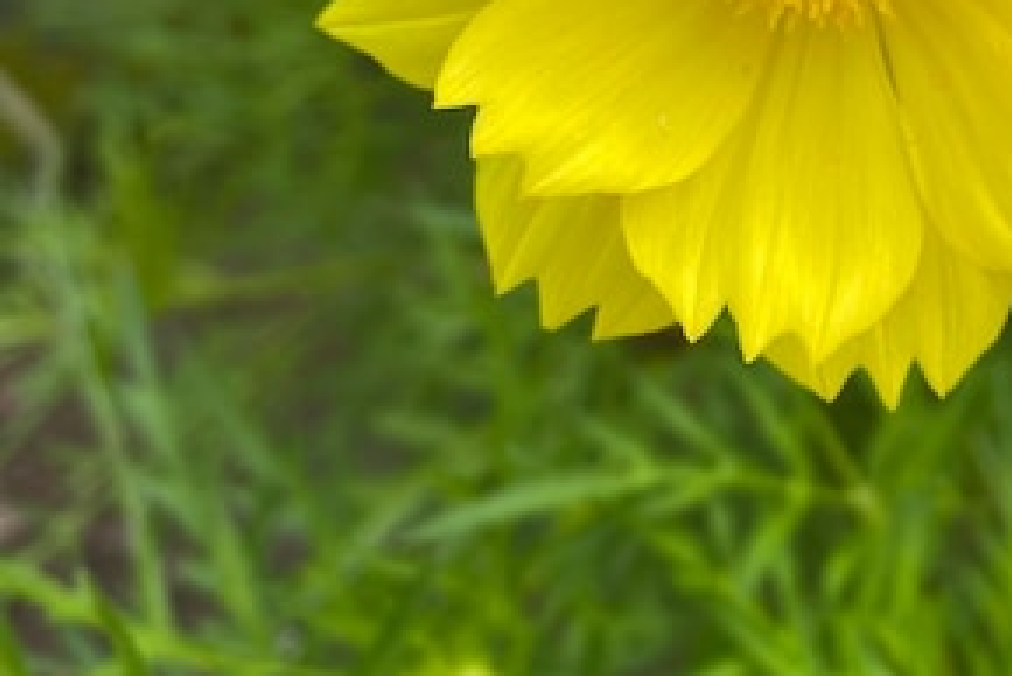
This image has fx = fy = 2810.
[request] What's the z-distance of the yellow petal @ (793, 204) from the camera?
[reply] Its depth is about 0.165 m.
